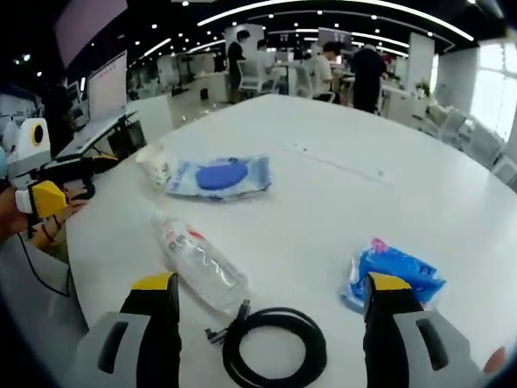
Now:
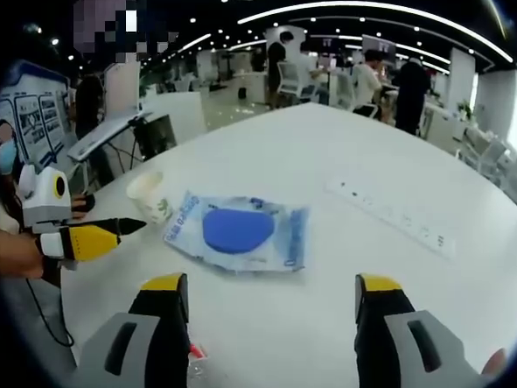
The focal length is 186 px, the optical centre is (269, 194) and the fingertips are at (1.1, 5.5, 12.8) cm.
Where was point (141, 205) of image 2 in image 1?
[148, 167]
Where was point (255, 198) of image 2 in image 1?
[231, 157]
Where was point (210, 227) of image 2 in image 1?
[202, 177]
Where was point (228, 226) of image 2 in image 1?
[215, 174]
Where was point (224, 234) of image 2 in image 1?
[212, 179]
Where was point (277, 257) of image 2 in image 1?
[252, 184]
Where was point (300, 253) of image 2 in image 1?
[267, 179]
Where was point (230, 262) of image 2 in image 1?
[219, 192]
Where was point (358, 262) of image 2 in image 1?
[318, 192]
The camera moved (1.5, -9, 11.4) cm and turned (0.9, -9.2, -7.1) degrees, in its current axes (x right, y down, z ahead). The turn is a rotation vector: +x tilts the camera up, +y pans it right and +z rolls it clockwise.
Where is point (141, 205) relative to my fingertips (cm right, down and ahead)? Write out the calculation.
In image 1: (148, 167)
Lens distortion: significant, but it mostly cancels in the depth
Corrected for the turn = (148, 167) rotated by (-0.9, 9.2, 7.1) degrees = (191, 160)
Parallax in x = 191 - 141 = 50 px
Pixels from centre = 191 - 269 = -78 px
Depth = (focal length · move right - pixels from centre · move ahead) / parallax = (186 · 1.5 - (-78) · 11.4) / 50 = (279 - (-889.2)) / 50 = 1168.2 / 50 = 23.4 cm
Right of the camera ≈ -19.6 cm
Down from the camera ≈ 1.6 cm
Offset = (right, down, depth) - fingertips = (-19.6, 1.6, 23.4) - (1.1, 5.5, 12.8) = (-20.7, -3.9, 10.6) cm
Between the fingers? no
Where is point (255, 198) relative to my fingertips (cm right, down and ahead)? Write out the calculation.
In image 1: (231, 157)
Lens distortion: small
Corrected for the turn = (231, 157) rotated by (-0.9, 9.2, 7.1) degrees = (266, 158)
Parallax in y = 158 - 198 = -40 px
Pixels from centre = 158 - 194 = -36 px
Depth = (focal length · move down - pixels from centre · move ahead) / parallax = (186 · (-9) - (-36) · 11.4) / (-40) = (-1674 - (-410.4)) / (-40) = -1263.6 / (-40) = 31.6 cm
Right of the camera ≈ -2.5 cm
Down from the camera ≈ 0.6 cm
Offset = (right, down, depth) - fingertips = (-2.5, 0.6, 31.6) - (1.1, 5.5, 12.8) = (-3.6, -4.9, 18.8) cm
Between the fingers? no
